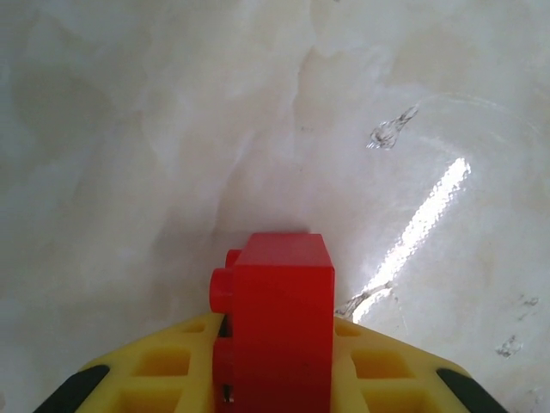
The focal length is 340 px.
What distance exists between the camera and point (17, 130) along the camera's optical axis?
0.089 meters

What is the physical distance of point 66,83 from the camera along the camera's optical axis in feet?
0.288

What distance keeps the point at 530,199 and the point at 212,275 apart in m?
0.094

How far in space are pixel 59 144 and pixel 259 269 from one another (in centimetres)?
6.6

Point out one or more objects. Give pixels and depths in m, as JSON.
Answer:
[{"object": "red brick", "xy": [279, 318], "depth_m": 0.065}]

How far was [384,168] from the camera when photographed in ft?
0.312

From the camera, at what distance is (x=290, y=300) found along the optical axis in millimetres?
65

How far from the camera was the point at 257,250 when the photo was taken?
0.076 metres

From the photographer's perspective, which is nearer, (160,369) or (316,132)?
(160,369)

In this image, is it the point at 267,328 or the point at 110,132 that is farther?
the point at 110,132

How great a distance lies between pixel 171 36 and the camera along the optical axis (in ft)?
0.287

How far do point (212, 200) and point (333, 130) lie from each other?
38 millimetres

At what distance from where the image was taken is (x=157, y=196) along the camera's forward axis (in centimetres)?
9.3

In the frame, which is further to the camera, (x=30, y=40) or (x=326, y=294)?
(x=30, y=40)

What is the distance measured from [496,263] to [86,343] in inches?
4.88

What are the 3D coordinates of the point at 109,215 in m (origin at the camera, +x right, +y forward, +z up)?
(-0.044, 0.093, -0.002)

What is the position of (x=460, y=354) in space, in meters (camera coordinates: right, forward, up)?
(0.060, 0.104, -0.045)

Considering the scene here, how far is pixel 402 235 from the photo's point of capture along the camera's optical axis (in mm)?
98
